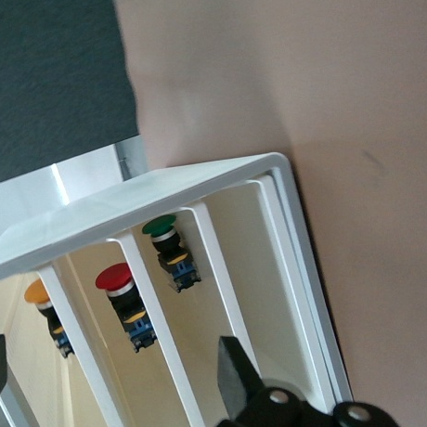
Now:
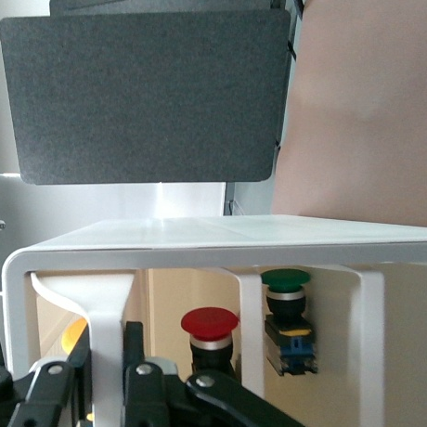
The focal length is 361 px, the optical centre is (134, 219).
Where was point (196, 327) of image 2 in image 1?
[106, 283]
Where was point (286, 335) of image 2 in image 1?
[172, 264]
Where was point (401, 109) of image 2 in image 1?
[199, 74]
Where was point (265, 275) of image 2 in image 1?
[146, 227]
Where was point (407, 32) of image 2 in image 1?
[183, 17]
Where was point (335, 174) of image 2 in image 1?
[179, 128]
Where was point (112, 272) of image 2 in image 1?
[31, 270]
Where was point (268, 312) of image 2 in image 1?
[157, 252]
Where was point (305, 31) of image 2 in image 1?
[121, 13]
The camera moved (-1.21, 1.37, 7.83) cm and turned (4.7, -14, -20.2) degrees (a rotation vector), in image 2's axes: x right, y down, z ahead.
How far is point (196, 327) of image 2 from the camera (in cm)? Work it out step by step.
In image 1: (106, 283)
Lens distortion: small
With the camera's turn undone = (106, 283) rotated by (-4.7, 14, 20.2) degrees = (167, 315)
Disparity in x = 167 - 196 = -29 px
Pixels from centre = 167 - 134 = 33 px
Depth = (focal length * move right - pixels from centre * move ahead) / disparity = (361 * (-1.21) - 33 * 7.83) / (-29) = (-436.81 - 258.39) / (-29) = -695.2 / (-29) = 24.0 cm
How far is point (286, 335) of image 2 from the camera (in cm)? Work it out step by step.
In image 1: (172, 264)
Lens distortion: small
With the camera's turn undone = (172, 264) rotated by (-4.7, 14, 20.2) degrees = (240, 324)
Disparity in x = 240 - 286 = -46 px
Pixels from centre = 240 - 134 = 106 px
Depth = (focal length * move right - pixels from centre * move ahead) / disparity = (361 * (-1.21) - 106 * 7.83) / (-46) = (-436.81 - 829.98) / (-46) = -1266.79 / (-46) = 27.5 cm
